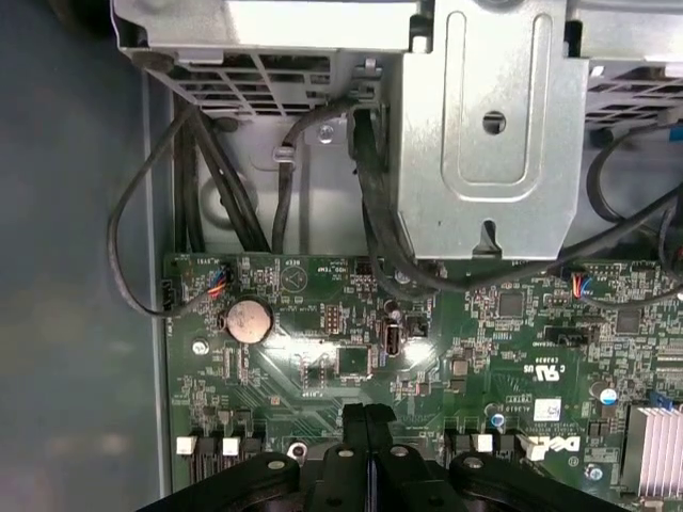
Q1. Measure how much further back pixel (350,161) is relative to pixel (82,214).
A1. 6.8cm

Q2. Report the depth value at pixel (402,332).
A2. 20.0cm

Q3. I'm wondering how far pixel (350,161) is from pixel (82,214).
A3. 11.6cm

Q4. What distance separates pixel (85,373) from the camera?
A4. 13.8cm

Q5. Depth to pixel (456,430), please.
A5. 20.7cm

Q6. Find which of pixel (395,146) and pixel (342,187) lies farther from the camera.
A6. Pixel (342,187)

